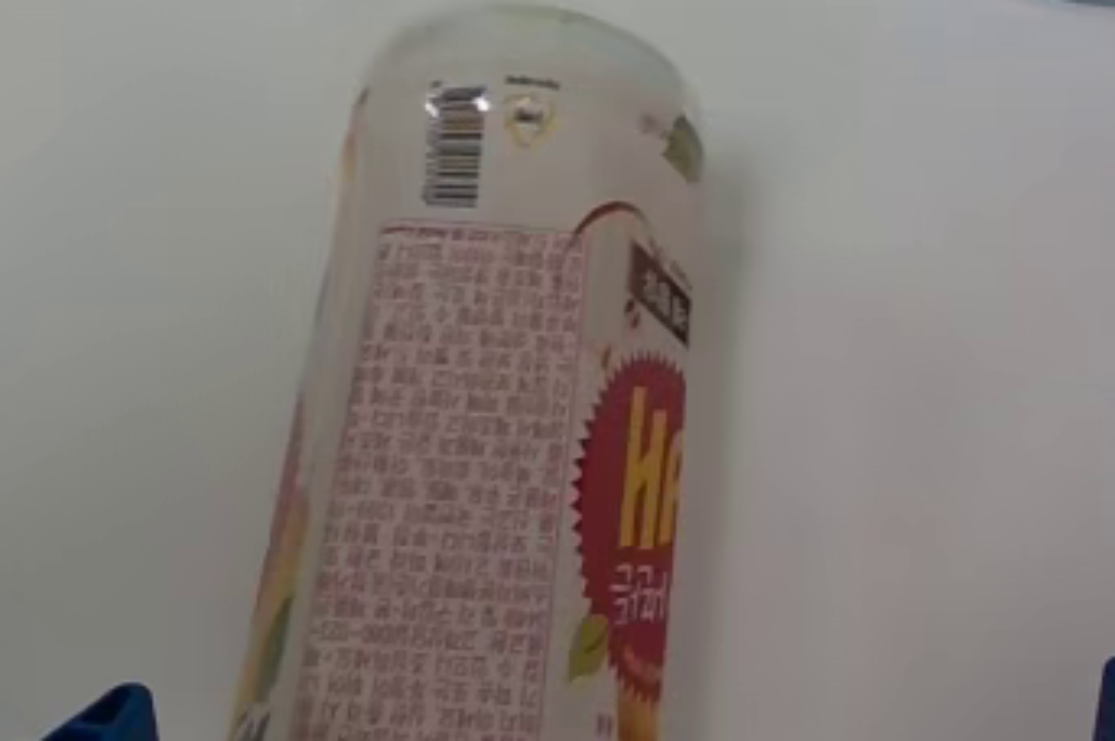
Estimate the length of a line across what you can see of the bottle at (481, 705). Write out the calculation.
Real size: about 6.4 cm
Endpoints: (246, 672), (658, 730)
Size in the image = sqrt((658 - 246)^2 + (730 - 672)^2) = 416 px
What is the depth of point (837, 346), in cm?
26.9
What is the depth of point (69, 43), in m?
0.303
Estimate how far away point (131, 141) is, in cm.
29.1
